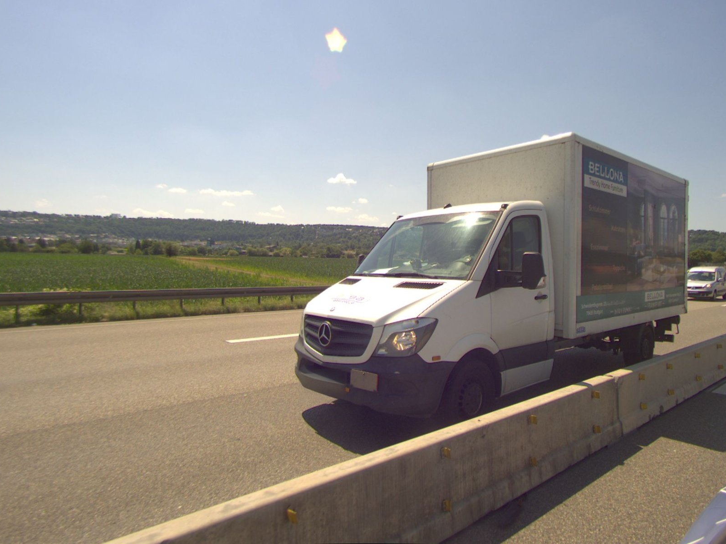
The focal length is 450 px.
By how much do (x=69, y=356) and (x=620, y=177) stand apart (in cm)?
866

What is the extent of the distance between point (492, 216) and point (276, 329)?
712 centimetres

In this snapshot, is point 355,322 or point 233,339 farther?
point 233,339

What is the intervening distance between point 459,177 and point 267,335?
217 inches

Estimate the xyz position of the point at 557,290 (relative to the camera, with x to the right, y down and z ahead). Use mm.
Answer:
(2182, 204, 4996)

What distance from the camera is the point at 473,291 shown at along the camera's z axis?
4.15 meters

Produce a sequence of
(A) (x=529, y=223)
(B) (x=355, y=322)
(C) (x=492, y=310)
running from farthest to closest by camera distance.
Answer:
1. (A) (x=529, y=223)
2. (B) (x=355, y=322)
3. (C) (x=492, y=310)

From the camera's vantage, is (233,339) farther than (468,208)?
Yes

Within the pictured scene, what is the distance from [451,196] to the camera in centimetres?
670

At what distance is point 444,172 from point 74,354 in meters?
6.73

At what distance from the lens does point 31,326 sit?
10.9 meters

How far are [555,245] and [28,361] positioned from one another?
7795 millimetres

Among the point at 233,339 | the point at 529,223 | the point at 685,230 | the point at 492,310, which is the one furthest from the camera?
the point at 233,339

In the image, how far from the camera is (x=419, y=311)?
4.11 meters

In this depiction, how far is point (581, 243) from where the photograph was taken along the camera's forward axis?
5.12 metres

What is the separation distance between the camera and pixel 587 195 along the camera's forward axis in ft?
16.7

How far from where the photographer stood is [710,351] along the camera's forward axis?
19.1ft

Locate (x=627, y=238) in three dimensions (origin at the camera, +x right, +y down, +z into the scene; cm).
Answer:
(347, -42, 581)

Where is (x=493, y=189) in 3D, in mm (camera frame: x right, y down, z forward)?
(1786, -1091, 6107)

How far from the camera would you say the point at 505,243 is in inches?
176

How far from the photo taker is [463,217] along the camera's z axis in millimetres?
5124

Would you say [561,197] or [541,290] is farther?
[561,197]

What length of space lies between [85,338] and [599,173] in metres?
9.62
